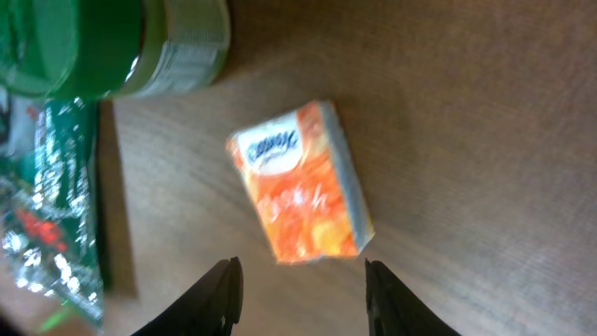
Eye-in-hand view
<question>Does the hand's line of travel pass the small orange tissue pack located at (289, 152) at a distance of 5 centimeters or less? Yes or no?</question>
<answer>Yes</answer>
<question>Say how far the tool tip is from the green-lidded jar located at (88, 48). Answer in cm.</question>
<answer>9.8 centimeters</answer>
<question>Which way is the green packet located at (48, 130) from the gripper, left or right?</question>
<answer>Left</answer>
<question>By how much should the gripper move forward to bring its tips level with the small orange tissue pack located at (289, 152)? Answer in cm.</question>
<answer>5.4 centimeters</answer>
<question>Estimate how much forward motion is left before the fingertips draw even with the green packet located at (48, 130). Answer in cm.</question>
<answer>12.8 centimeters</answer>
